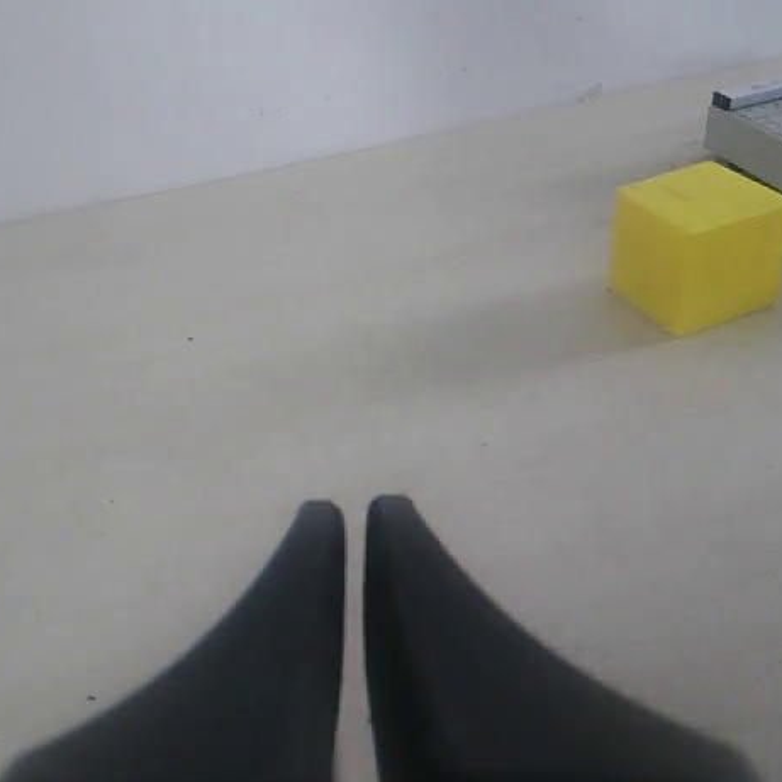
How far sideways must you move the gripper to be aligned with the cube (inches)? Format: JSON Count right as positive.
Answer: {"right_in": 6}
How far ahead of the fingertips, in the direction they point, is the cube (inches)? Format: JSON
Answer: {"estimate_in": 12}
